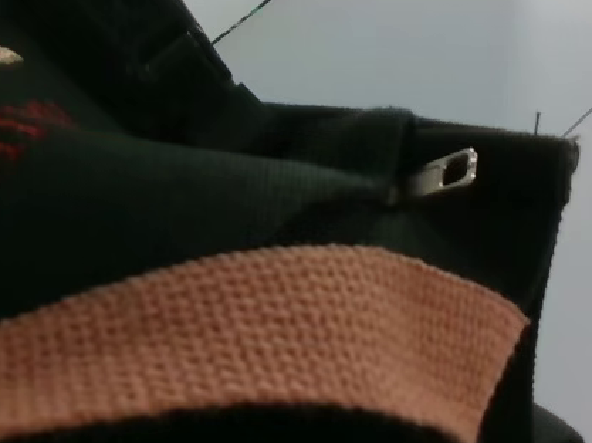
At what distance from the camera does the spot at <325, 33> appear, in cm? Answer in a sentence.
That's 90.5 cm.
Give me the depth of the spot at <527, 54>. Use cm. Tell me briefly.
Estimated at 81.1 cm.
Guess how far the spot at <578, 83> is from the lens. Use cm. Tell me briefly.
77.2 cm or so.
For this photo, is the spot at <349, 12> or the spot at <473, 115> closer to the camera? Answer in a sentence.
It's the spot at <473, 115>.
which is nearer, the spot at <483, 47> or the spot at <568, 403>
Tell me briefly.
The spot at <568, 403>, I think.
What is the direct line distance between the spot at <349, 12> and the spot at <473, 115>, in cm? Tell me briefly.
Around 21.7 cm.
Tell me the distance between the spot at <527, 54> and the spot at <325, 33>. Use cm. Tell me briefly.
Roughly 21.0 cm.
